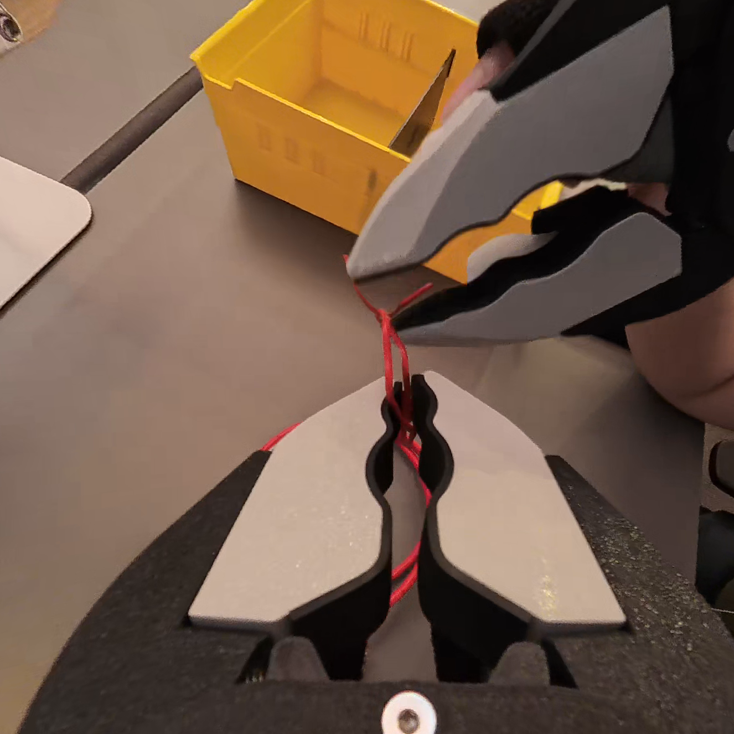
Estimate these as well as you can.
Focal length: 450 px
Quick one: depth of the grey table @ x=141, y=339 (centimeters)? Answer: Approximately 35 centimeters.
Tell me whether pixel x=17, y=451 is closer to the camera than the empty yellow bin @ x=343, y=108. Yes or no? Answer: Yes.
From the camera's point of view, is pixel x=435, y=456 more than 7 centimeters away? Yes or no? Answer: Yes.
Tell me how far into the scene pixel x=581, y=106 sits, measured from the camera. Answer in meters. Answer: That's 0.11 meters.
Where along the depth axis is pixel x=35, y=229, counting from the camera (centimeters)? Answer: Roughly 38 centimeters.
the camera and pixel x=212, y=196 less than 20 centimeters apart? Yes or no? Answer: No.
